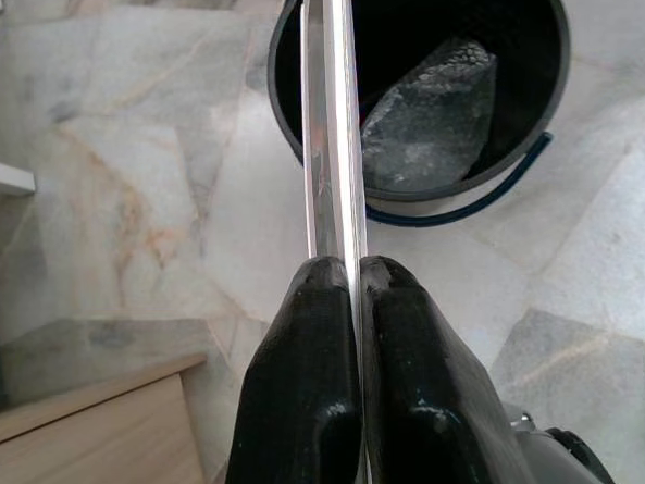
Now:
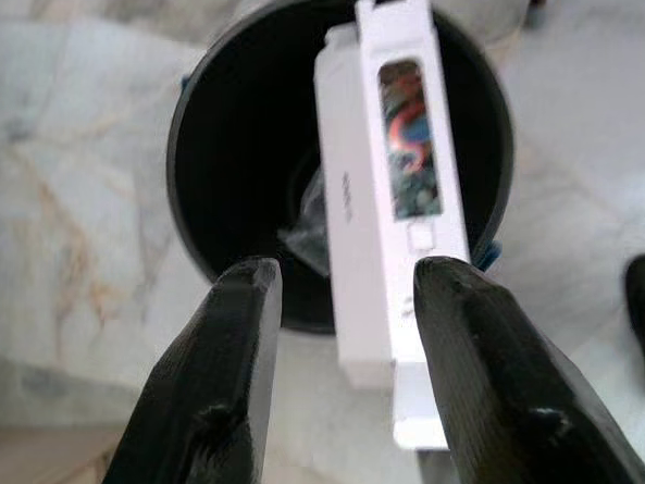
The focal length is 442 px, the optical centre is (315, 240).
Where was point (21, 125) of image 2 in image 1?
[65, 107]
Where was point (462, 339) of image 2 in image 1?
on the gripper
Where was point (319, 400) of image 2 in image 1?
hidden
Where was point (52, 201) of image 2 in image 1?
[102, 166]
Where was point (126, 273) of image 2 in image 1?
[180, 213]
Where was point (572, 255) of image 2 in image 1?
[572, 112]
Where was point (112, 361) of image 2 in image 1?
[176, 297]
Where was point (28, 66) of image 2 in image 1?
[67, 57]
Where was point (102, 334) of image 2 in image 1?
[164, 274]
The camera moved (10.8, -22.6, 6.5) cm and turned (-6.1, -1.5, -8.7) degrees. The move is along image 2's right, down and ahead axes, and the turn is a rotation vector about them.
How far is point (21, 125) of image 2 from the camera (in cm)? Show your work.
Same point in image 1: (65, 107)
Lens distortion: small
Corrected for the turn = (65, 107) rotated by (6.1, 1.5, 8.7) degrees = (97, 19)
Parallax in y = 19 - 125 = -106 px
Pixels from centre = 19 - 240 = -221 px
Depth = (focal length · move down - pixels from centre · move ahead) / parallax = (442 · (-22.6) - (-221) · 6.5) / (-106) = (-9989.2 - (-1436.5)) / (-106) = -8552.7 / (-106) = 80.7 cm
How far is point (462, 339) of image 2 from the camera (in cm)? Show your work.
Same point in image 1: it moves with the camera, so can't triangulate
Estimated depth ≈ 6.9 cm
